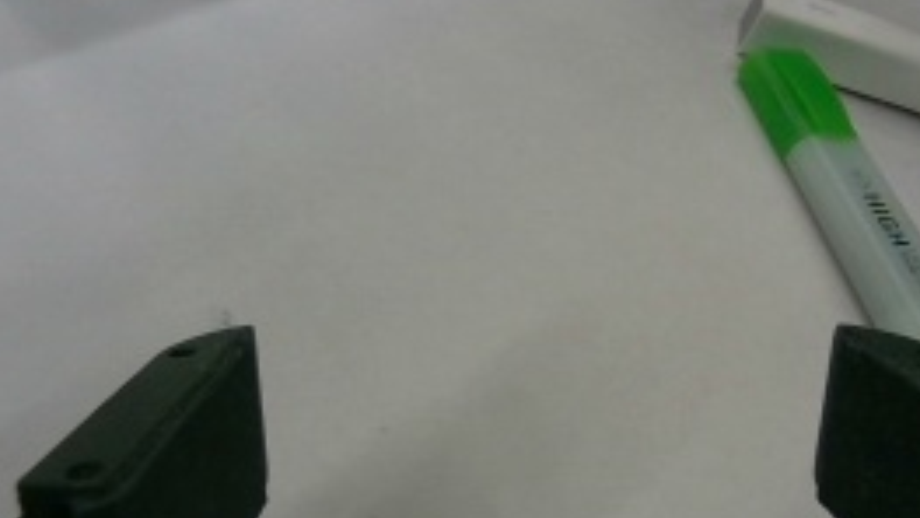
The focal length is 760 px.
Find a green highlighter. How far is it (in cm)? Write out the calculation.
Location: (911, 302)
Endpoints: (825, 240), (894, 198)
Apparent span = sqrt((894 - 825)**2 + (240 - 198)**2) = 81 px
Actual span ~ 2.3 cm
Depth = focal length * actual span / apparent span = 760 * 2.3 / 81 = 21.6 cm
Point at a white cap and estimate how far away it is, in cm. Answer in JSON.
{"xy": [886, 61], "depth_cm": 25.3}
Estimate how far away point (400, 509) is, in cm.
14.9
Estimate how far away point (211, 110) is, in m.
0.19
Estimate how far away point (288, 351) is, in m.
0.16
